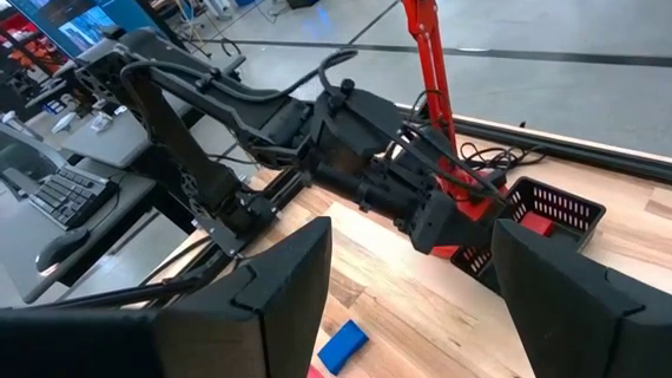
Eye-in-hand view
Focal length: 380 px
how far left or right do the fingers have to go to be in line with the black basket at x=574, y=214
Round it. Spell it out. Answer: Right by nine inches.
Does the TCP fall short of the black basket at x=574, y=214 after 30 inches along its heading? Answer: No.
